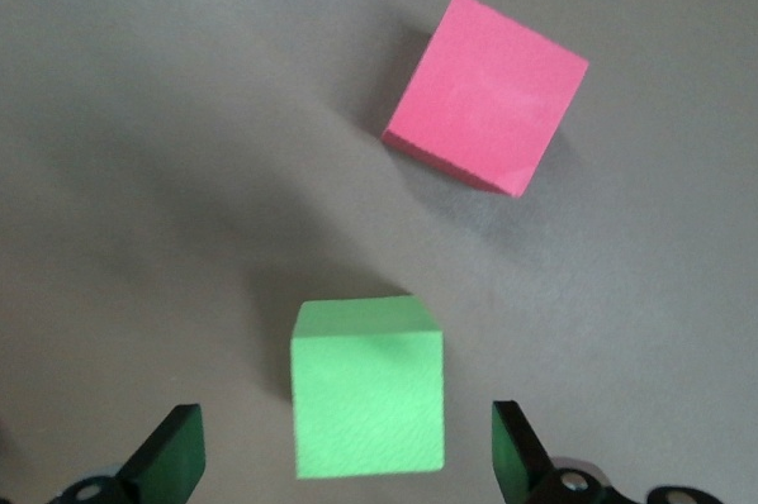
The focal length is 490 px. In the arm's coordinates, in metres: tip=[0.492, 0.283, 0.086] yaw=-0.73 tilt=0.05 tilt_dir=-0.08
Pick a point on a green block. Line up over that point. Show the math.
Green block: pixel (365, 355)
Spot straight below the gripper: (349, 370)
Error right in the picture ≈ 0.007 m
Error up in the picture ≈ 0.006 m
Picture right, in the arm's axes = (cos(yaw), sin(yaw)) = (cos(-0.73), sin(-0.73)) = (0.745, -0.667)
Picture up, in the arm's axes = (-sin(yaw), cos(yaw)) = (0.667, 0.745)
Move = error right * picture right + error up * picture up = 0.007 * (0.745, -0.667) + 0.006 * (0.667, 0.745) = (0.009, 0.000) m
New position = tip + move = (0.492, 0.283) + (0.009, 0.000) = (0.501, 0.283) m
Distance to move = sqrt(0.009^2 + 0.000^2) = 0.009 m
Already lined up (within 0.02 m)? 0.009 < 0.02, so yes
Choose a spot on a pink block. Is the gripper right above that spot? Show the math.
Pink block: pixel (492, 89)
Spot straight below the gripper: (349, 370)
Error right in the picture ≈ 0.058 m
Error up in the picture ≈ 0.111 m
Picture right, in the arm's axes = (cos(yaw), sin(yaw)) = (cos(-0.73), sin(-0.73)) = (0.745, -0.667)
Picture up, in the arm's axes = (-sin(yaw), cos(yaw)) = (0.667, 0.745)
Move = error right * picture right + error up * picture up = 0.058 * (0.745, -0.667) + 0.111 * (0.667, 0.745) = (0.117, 0.044) m
New position = tip + move = (0.492, 0.283) + (0.117, 0.044) = (0.609, 0.327) m
Distance to move = sqrt(0.117^2 + 0.044^2) = 0.125 m
Lined up (within 0.02 m)? 0.125 >= 0.02, so no
